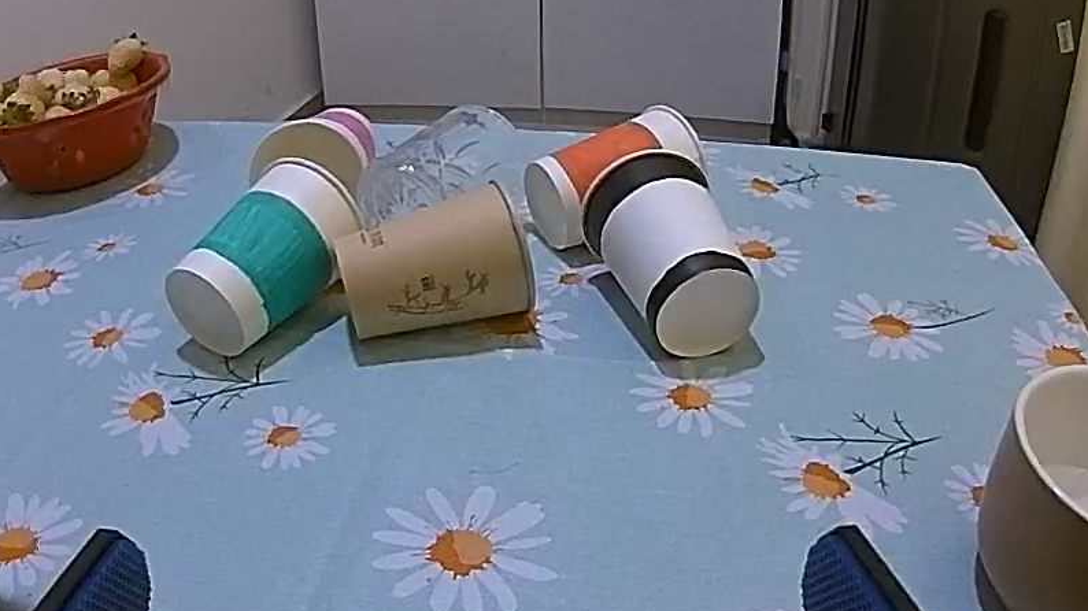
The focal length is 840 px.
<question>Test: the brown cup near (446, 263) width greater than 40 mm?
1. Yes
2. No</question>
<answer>1.</answer>
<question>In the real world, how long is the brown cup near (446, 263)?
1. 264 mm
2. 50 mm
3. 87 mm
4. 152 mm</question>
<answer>3.</answer>
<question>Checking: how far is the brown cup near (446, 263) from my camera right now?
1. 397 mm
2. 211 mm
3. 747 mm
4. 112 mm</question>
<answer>1.</answer>
